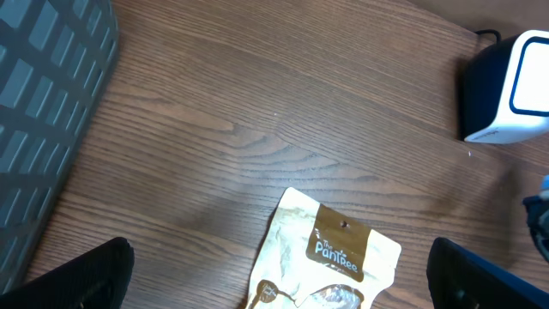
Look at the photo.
| range to pixel 399,236 | 33.9 cm. |
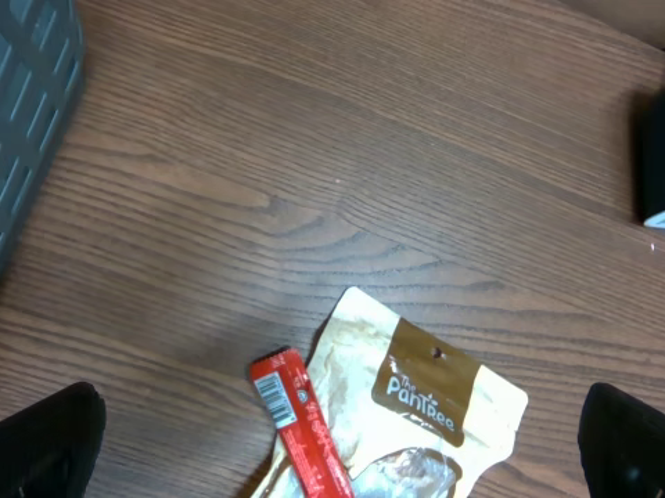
| range to pixel 96,154 | 29.1 cm. |
